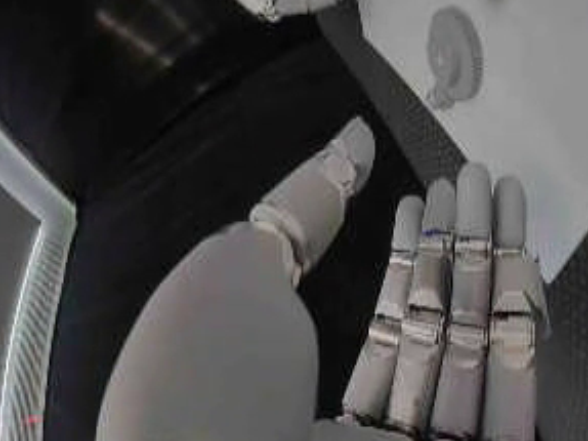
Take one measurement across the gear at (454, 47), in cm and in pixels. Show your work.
Actual span ~ 6.4 cm
Edge pixels: (454, 7), (454, 103)
Span in the image = 103 - 7 = 96 px
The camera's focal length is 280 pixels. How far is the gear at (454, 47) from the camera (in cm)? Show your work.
Distance = focal length * actual span / span in the image = 280 * 6.4 / 96 = 18.7 cm
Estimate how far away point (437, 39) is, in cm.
18.3
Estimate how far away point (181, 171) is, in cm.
123.8
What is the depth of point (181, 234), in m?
1.07
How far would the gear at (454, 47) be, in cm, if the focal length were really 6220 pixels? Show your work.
Distance = focal length * actual span / span in the image = 6220 * 6.4 / 96 = 414.7 cm
